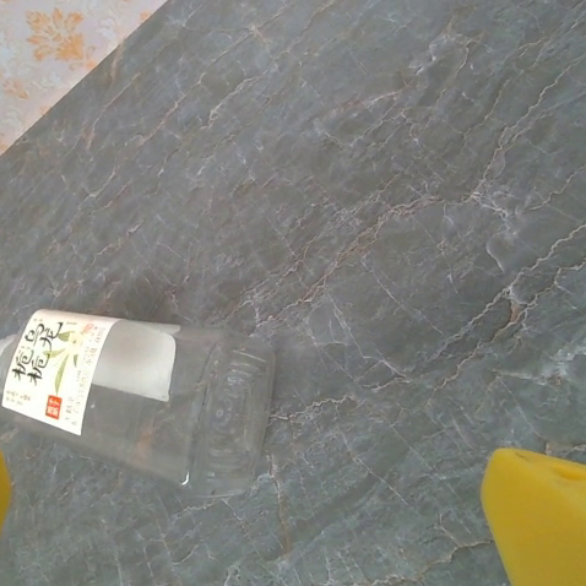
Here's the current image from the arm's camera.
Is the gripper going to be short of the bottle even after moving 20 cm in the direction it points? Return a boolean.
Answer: False
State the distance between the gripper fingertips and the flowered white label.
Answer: 19 cm
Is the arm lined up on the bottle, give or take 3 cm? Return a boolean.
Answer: False
